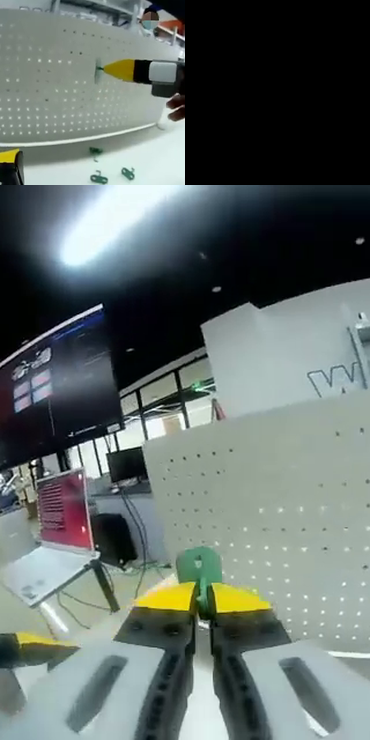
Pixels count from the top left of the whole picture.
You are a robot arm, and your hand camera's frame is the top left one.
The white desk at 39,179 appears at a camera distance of 29 cm.
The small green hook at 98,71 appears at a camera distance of 41 cm.
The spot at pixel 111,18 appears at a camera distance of 292 cm.
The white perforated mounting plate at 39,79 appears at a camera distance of 34 cm.
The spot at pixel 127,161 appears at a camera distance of 40 cm.
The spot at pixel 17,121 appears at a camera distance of 36 cm.
